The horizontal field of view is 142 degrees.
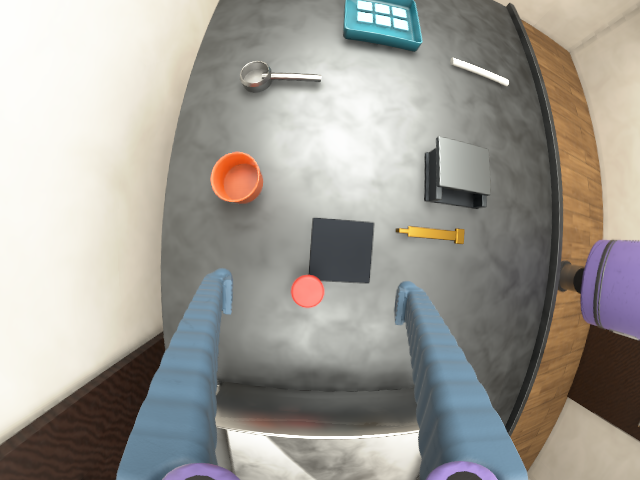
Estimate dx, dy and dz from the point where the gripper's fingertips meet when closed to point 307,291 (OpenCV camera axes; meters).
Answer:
(-0.011, 0.008, 0.066)

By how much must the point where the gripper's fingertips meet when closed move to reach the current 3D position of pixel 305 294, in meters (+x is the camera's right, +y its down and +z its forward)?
(-0.014, 0.012, 0.066)

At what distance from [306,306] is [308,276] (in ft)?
0.145

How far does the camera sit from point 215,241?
0.407 metres

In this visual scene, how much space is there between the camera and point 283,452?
1.352 feet

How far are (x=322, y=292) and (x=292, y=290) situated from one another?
4.3 centimetres

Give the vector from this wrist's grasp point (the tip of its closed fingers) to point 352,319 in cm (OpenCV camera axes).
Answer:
(6.1, 6.9, 12.4)

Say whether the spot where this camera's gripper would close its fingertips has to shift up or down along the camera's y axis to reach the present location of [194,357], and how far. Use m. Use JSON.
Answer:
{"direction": "up", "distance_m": 0.017}

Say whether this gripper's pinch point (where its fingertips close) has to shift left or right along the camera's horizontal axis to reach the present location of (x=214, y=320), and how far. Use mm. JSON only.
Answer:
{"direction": "left", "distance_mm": 59}

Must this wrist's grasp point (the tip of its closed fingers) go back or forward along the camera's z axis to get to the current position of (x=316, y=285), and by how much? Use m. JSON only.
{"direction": "forward", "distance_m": 0.067}

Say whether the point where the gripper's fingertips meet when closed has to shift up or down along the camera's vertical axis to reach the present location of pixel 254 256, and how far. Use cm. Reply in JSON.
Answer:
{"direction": "up", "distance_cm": 3.8}

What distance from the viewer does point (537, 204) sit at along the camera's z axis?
17.12 inches

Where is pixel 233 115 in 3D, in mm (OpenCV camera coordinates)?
(-154, -221, 403)

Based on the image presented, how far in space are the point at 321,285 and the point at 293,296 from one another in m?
0.043

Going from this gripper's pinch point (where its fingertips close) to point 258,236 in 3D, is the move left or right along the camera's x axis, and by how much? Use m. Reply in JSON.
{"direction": "left", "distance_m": 0.093}

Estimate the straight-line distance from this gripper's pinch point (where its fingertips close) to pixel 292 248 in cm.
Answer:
13.3

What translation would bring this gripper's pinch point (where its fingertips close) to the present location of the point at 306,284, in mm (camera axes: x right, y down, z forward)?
(-13, -2, 66)

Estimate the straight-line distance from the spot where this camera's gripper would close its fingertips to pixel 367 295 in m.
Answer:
0.153

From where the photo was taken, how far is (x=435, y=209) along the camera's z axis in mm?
422

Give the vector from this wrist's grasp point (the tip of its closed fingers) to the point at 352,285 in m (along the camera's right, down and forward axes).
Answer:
(0.060, 0.010, 0.122)
